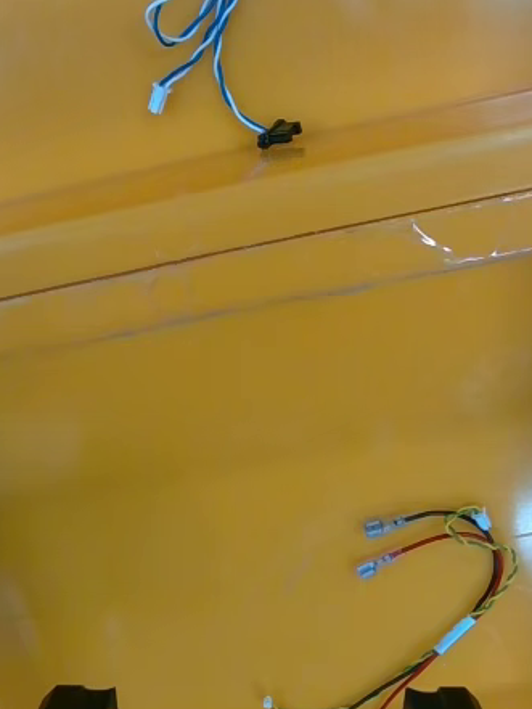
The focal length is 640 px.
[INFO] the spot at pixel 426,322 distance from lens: 23.5 cm.
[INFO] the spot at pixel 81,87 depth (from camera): 20.7 cm.
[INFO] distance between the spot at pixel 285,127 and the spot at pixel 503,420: 13.8 cm.
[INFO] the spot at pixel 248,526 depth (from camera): 26.4 cm.
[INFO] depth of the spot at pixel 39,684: 29.4 cm.
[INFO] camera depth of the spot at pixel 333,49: 20.4 cm.
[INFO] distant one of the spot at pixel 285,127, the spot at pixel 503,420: The spot at pixel 503,420.
